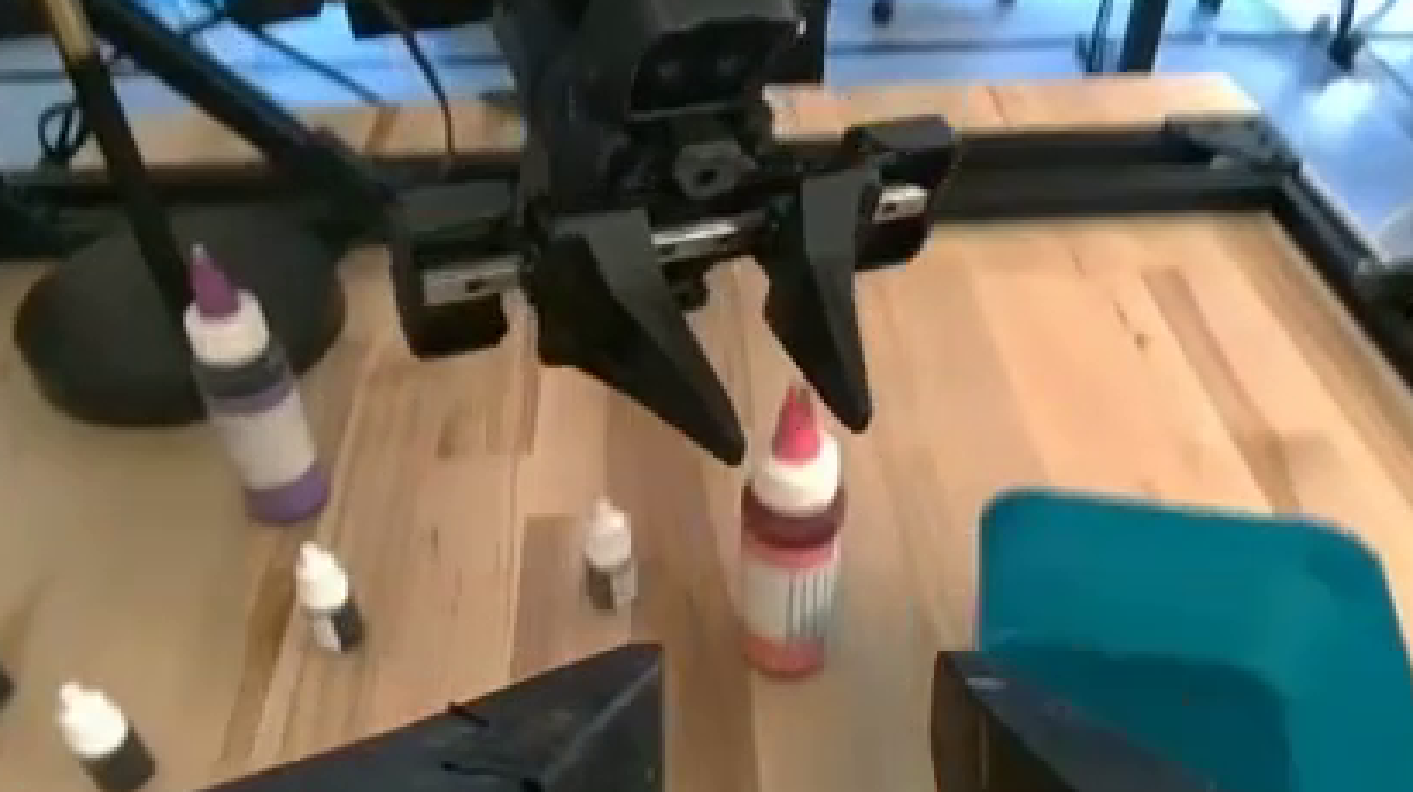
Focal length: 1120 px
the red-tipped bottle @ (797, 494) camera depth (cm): 35
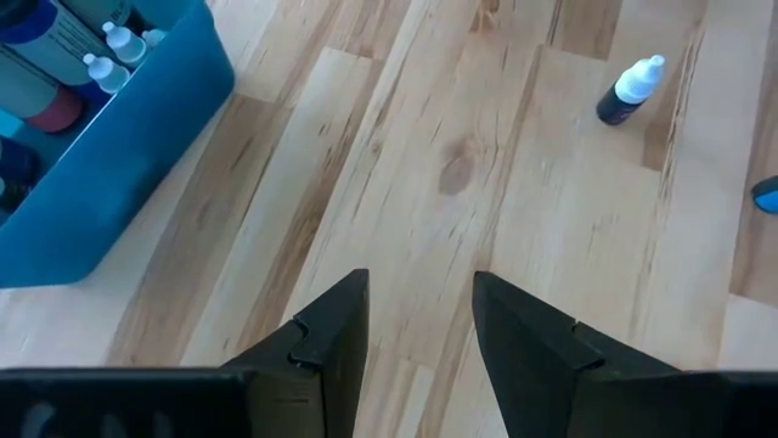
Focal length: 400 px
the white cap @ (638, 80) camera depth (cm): 20
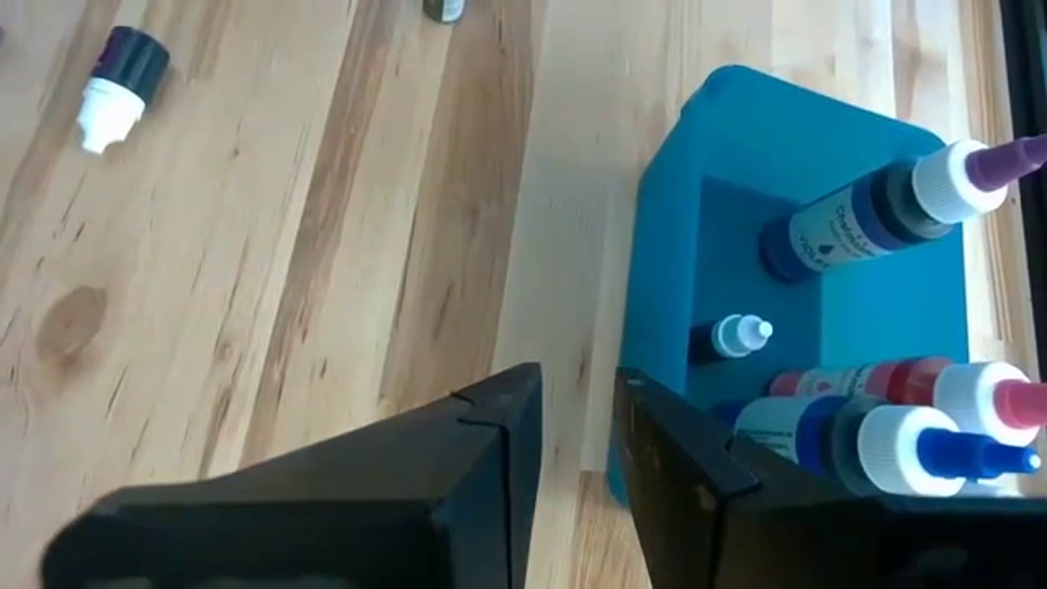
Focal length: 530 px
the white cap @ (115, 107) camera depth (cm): 19
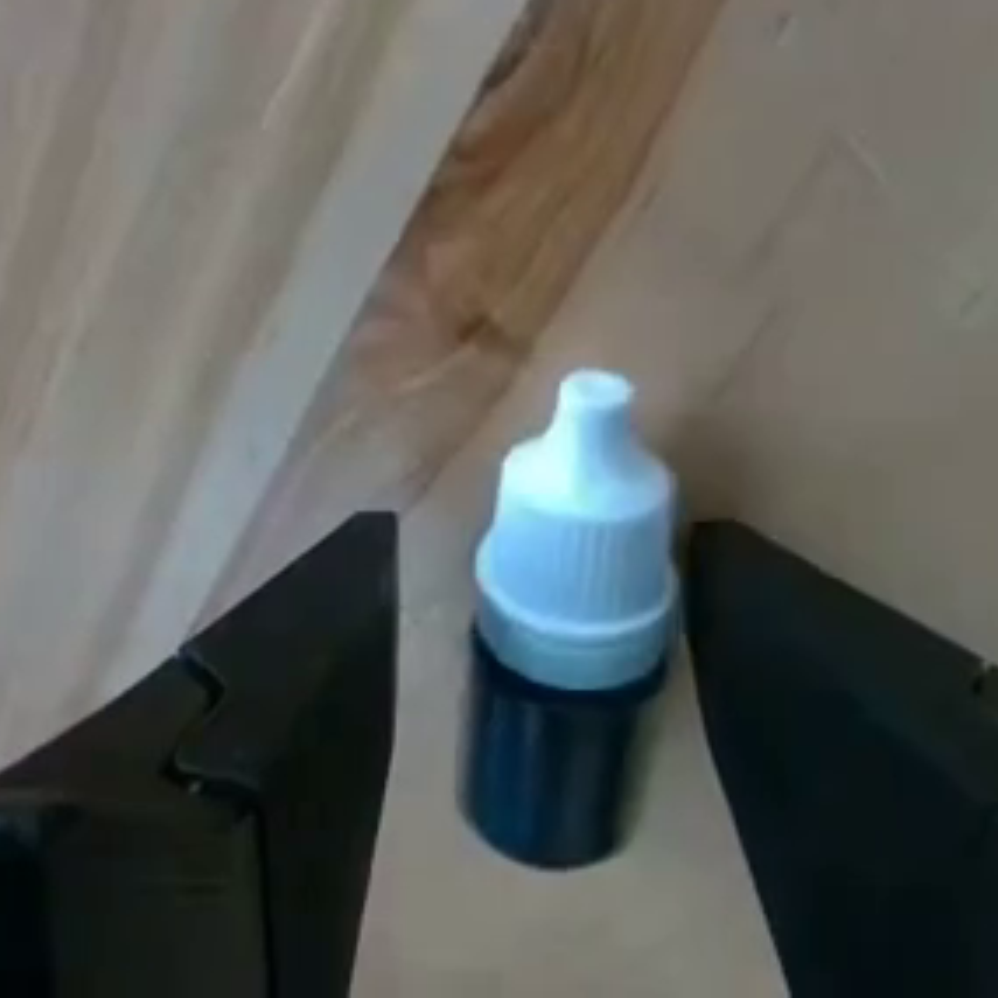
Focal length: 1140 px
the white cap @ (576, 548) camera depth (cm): 9
